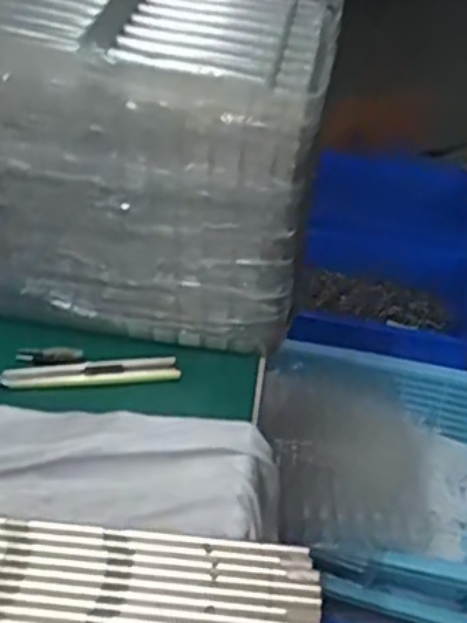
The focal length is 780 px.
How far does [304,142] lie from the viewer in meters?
0.476

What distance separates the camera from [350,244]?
5.003 ft

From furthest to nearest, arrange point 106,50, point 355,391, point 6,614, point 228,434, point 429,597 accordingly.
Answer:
point 355,391
point 429,597
point 228,434
point 106,50
point 6,614

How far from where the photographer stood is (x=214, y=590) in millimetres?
432

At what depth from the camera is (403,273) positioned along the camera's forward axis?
60.48 inches

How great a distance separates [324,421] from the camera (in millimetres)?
930

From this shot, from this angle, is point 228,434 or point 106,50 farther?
point 228,434

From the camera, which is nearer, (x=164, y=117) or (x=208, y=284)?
(x=164, y=117)

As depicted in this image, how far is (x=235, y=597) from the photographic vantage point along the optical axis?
0.430 m

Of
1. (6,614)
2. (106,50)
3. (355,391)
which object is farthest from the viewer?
(355,391)

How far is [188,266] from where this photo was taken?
53.9 centimetres

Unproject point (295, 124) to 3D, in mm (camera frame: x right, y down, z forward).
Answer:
(37, -110, 466)

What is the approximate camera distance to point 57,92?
474 millimetres

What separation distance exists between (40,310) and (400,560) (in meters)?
0.433

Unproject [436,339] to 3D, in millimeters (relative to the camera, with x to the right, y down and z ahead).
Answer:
(362, 51, 1414)

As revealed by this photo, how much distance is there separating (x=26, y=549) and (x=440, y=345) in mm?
1082

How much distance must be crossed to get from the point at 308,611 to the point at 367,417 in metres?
0.529

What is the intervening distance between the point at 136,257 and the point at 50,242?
6.2cm

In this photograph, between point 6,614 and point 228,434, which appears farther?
point 228,434

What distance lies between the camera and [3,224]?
538 mm

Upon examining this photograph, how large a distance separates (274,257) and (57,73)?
0.592ft

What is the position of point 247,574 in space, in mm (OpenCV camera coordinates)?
(8, 150, 441)

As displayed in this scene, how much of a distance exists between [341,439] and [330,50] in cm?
53.8
